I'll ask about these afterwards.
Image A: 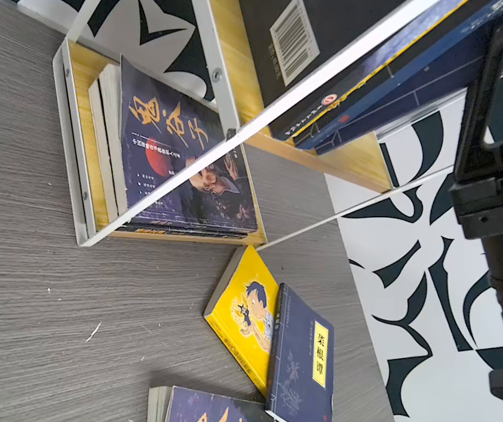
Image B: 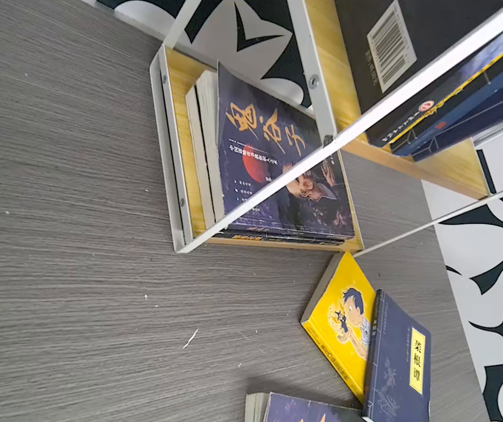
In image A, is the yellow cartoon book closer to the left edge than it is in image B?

yes

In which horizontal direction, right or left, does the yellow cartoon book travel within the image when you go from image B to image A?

left

